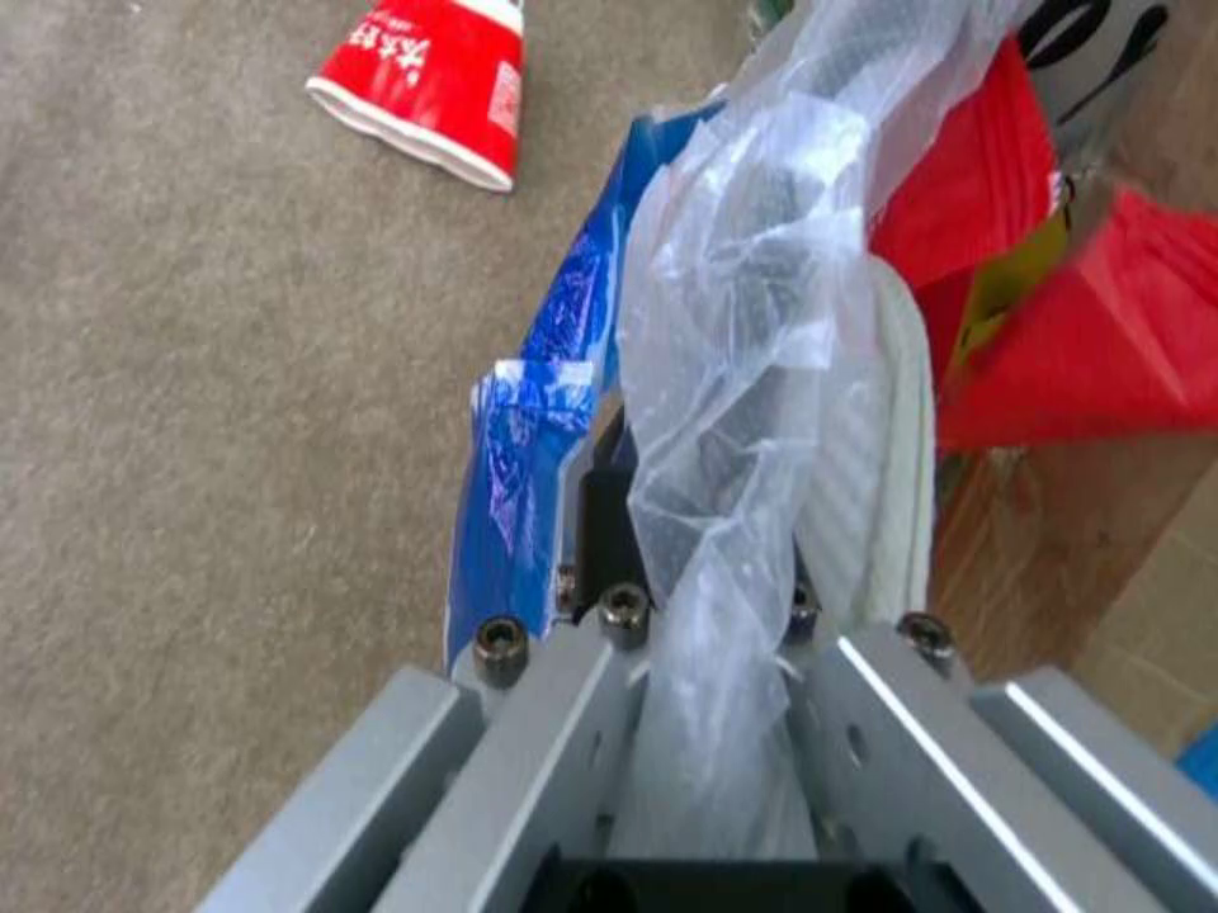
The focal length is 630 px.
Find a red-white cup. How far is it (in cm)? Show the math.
Location: (433, 76)
Edge pixels: (309, 78), (521, 98)
Span in the image = sqrt((521 - 309)**2 + (98 - 78)**2) = 213 px
True span ~ 15.4 cm
Depth = focal length * true span / span in the image = 630 * 15.4 / 213 = 45.5 cm
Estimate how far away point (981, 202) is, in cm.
10.9
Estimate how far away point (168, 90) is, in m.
0.445
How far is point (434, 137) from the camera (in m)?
0.441
